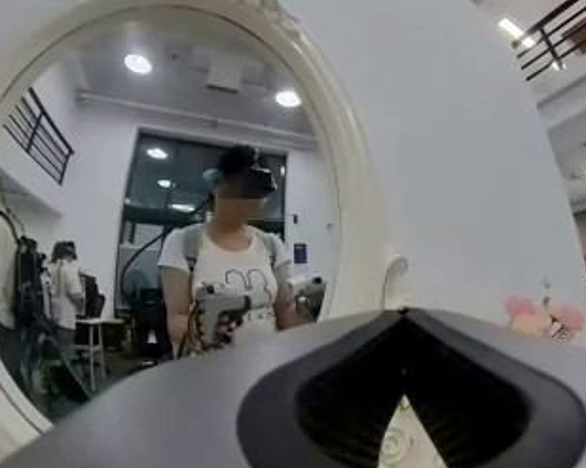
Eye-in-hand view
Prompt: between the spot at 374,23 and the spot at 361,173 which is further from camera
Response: Farther: the spot at 374,23

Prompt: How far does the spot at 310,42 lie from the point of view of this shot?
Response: It's about 0.381 m away.

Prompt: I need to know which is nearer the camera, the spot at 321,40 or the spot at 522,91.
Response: It looks like the spot at 321,40 is nearer.

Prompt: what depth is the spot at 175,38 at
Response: Roughly 0.377 m from the viewpoint.

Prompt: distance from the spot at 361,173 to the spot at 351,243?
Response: Best guess: 0.096 m.

